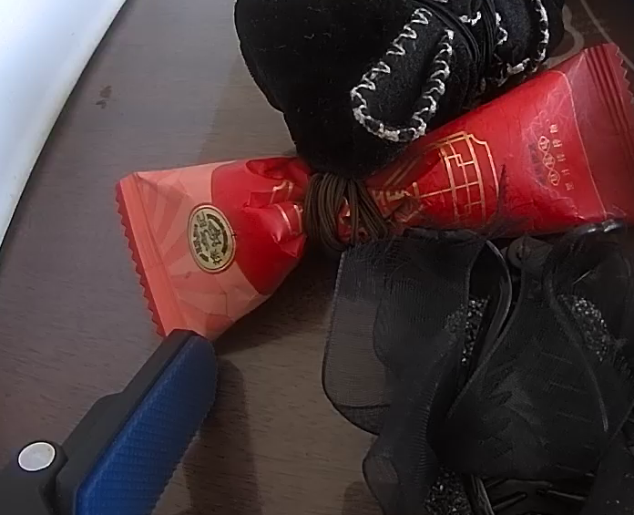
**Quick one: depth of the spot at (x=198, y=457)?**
111 mm or so.

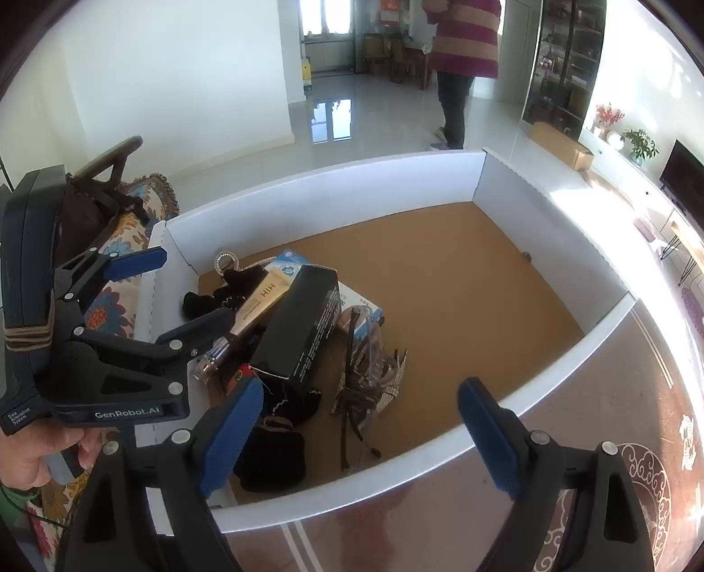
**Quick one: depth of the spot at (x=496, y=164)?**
346 mm or so.

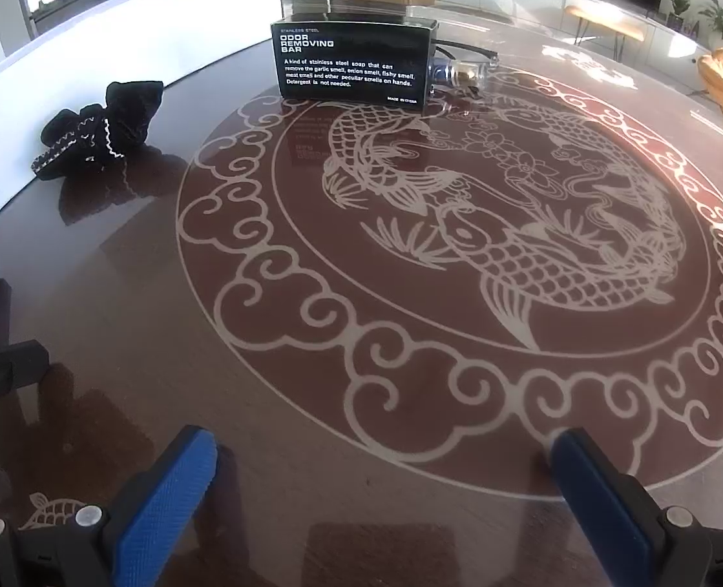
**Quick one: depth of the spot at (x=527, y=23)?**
2042 mm or so.

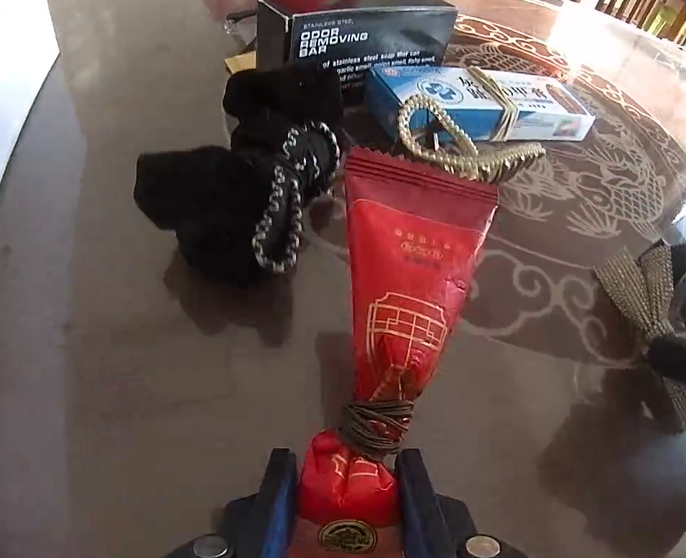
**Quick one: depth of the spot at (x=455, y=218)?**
107 mm or so.

